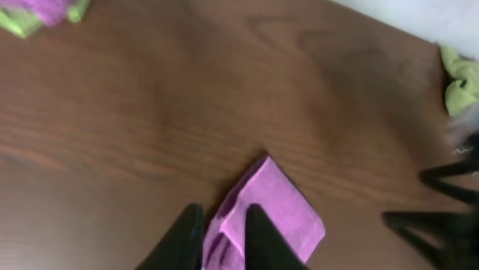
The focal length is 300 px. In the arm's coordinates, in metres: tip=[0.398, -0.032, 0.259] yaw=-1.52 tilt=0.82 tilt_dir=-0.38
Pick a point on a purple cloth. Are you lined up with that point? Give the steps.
Purple cloth: at (265, 189)
Where the gripper would land if lowered straight down: (121, 202)
Offset right in the image ≈ 0.165 m
Offset up in the image ≈ 0.016 m
Image right, in the arm's axes = (cos(yaw), sin(yaw)) = (cos(-1.52), sin(-1.52)) = (0.051, -0.999)
Image up, in the arm's axes = (-sin(yaw), cos(yaw)) = (0.999, 0.051)
Move = offset right × image right + offset up × image up = 0.165 × (0.051, -0.999) + 0.016 × (0.999, 0.051) = (0.024, -0.164) m
Goal = tip + move = (0.398, -0.032) + (0.024, -0.164) = (0.422, -0.196) m
Distance to move = √(0.024² + (-0.164)²) = 0.166 m
Lined up (within 0.02 m)? 0.166 ≥ 0.02, so no
